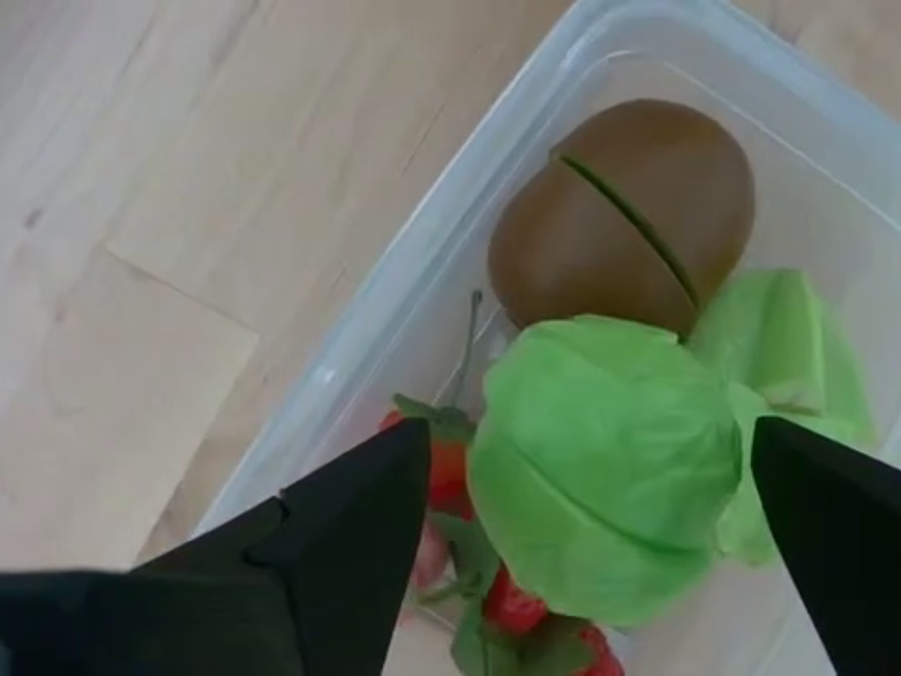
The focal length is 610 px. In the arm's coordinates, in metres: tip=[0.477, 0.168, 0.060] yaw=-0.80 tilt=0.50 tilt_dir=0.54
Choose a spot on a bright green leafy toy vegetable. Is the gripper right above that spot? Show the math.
Bright green leafy toy vegetable: pixel (605, 451)
Spot straight below the gripper: (598, 450)
Error right in the picture: about -0.001 m
Error up in the picture: about 0.001 m
Picture right, in the arm's axes = (cos(yaw), sin(yaw)) = (cos(-0.80), sin(-0.80)) = (0.697, -0.717)
Picture up, in the arm's axes = (-sin(yaw), cos(yaw)) = (0.717, 0.697)
Move = error right * picture right + error up * picture up = -0.001 * (0.697, -0.717) + 0.001 * (0.717, 0.697) = (0.000, 0.001) m
Target = tip + move = (0.477, 0.168) + (0.000, 0.001) = (0.477, 0.169) m
Length of the move = sqrt(0.000^2 + 0.001^2) = 0.001 m
Lined up (within 0.02 m)? 0.001 < 0.02, so yes
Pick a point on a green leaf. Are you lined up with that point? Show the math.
Green leaf: pixel (475, 560)
Spot straight below the gripper: (598, 450)
Error right in the picture: about -0.022 m
Error up in the picture: about -0.024 m
Picture right, in the arm's axes = (cos(yaw), sin(yaw)) = (cos(-0.80), sin(-0.80)) = (0.697, -0.717)
Picture up, in the arm's axes = (-sin(yaw), cos(yaw)) = (0.717, 0.697)
Move = error right * picture right + error up * picture up = -0.022 * (0.697, -0.717) + (-0.024) * (0.717, 0.697) = (-0.033, -0.001) m
Target = tip + move = (0.477, 0.168) + (-0.033, -0.001) = (0.444, 0.167) m
Length of the move = sqrt((-0.033)^2 + (-0.001)^2) = 0.033 m
Lined up (within 0.02 m)? 0.033 >= 0.02, so no
